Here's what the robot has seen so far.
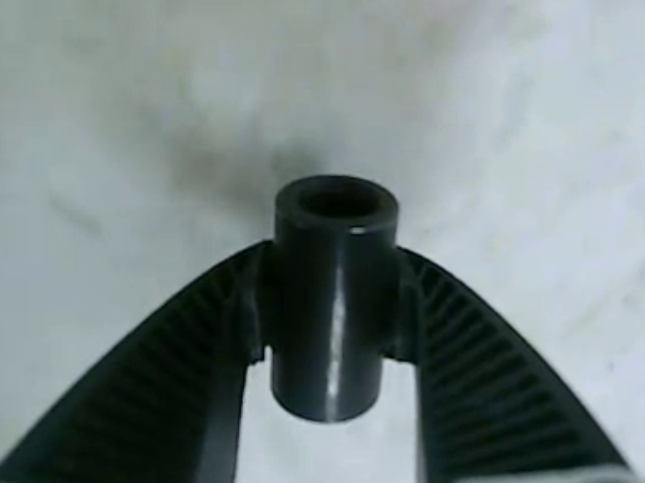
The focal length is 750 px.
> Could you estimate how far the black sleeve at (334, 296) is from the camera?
The camera is separated from the black sleeve at (334, 296) by 11.6 cm.
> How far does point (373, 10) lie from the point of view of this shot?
The range from the camera to point (373, 10) is 11.7 cm.
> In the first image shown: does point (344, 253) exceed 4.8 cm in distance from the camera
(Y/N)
Y
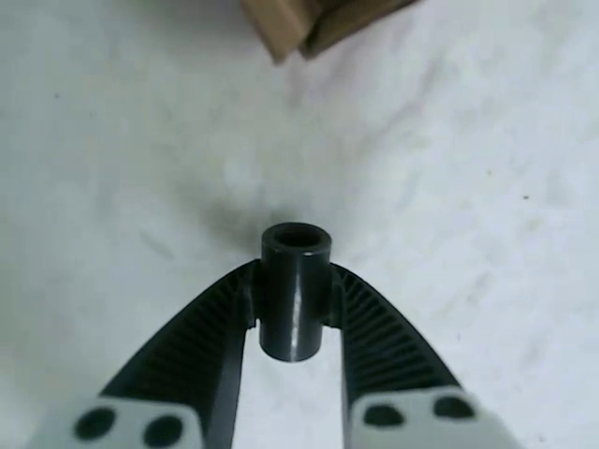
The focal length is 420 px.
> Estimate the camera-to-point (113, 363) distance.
Measured from the camera, point (113, 363) is 15.8 cm away.
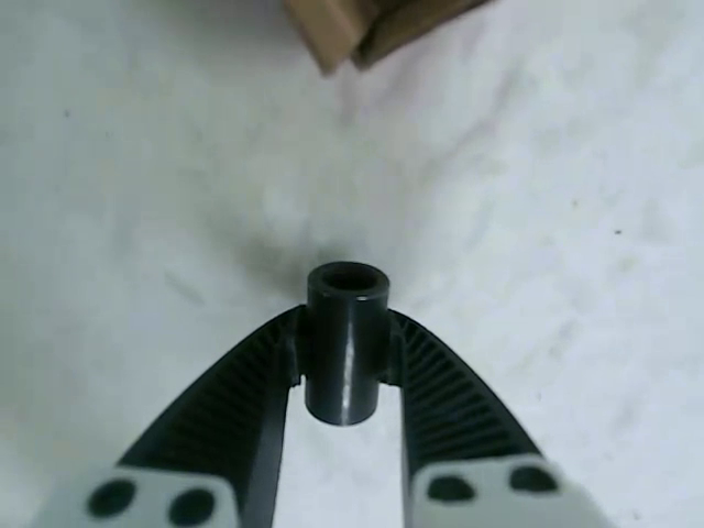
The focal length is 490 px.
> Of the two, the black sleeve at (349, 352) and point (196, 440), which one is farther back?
Out of the black sleeve at (349, 352) and point (196, 440), the one further from the camera is the black sleeve at (349, 352).
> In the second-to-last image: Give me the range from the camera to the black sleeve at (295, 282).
The black sleeve at (295, 282) lies at roughly 11.5 cm from the camera.
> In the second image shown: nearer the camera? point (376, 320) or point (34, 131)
Between point (376, 320) and point (34, 131), the one closer to the camera is point (376, 320).
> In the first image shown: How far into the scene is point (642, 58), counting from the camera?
Along the camera's viewing axis, point (642, 58) is 11.8 cm out.
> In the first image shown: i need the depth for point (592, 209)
The camera sees point (592, 209) at a depth of 13.2 cm.
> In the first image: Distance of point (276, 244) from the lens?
The camera sees point (276, 244) at a depth of 12.1 cm.
